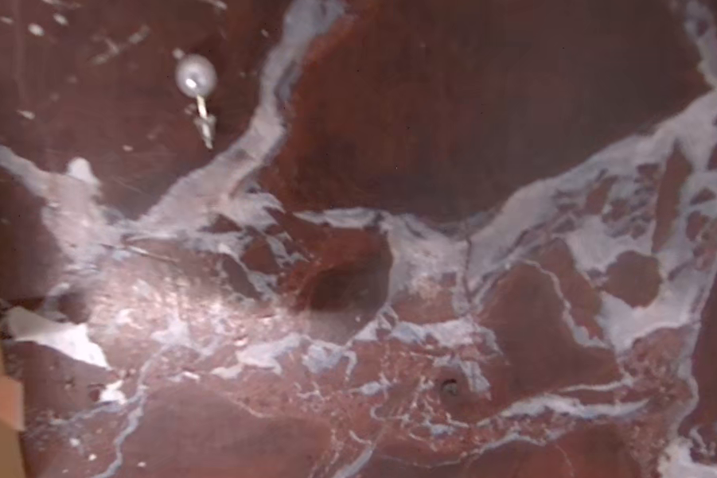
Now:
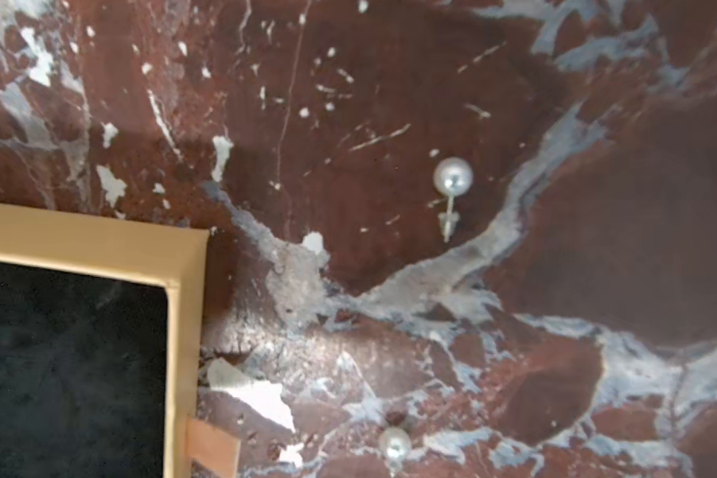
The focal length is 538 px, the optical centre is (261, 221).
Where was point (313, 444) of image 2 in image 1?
[131, 378]
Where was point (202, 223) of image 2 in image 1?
out of view
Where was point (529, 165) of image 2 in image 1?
[276, 53]
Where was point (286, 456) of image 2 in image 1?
[108, 395]
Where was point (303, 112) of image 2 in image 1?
[35, 29]
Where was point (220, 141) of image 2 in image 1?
out of view
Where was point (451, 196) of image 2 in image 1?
[200, 97]
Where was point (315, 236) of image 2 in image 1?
[80, 163]
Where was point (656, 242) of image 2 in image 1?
[418, 116]
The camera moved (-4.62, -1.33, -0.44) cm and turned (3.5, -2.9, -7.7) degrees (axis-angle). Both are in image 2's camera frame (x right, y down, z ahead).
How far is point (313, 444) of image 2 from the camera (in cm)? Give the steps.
Match in image 1: (131, 378)
Lens distortion: small, but non-square pixels can throw off triangulation
Estimated depth ≈ 14.4 cm
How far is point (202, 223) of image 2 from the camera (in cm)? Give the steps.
Match in image 1: out of view, so can't triangulate
Estimated depth ≈ 13.2 cm
